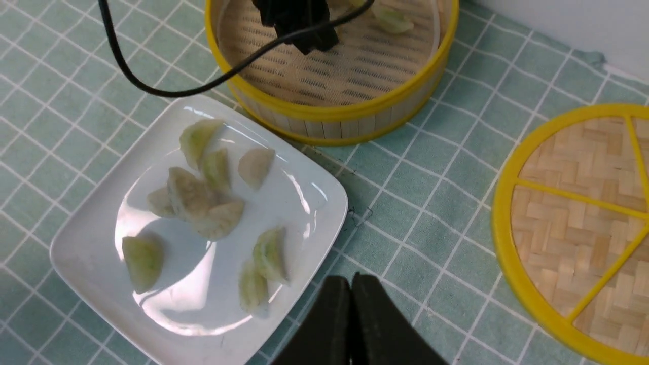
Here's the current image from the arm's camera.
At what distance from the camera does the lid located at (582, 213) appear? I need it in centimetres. 42.6 cm.
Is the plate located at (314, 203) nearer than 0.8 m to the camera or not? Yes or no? Yes.
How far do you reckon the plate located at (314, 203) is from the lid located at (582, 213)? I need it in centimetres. 25.3 cm.
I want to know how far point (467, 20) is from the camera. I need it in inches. 21.0 in.
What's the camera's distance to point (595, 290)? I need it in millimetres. 406 mm.
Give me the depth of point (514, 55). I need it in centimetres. 51.2 cm.
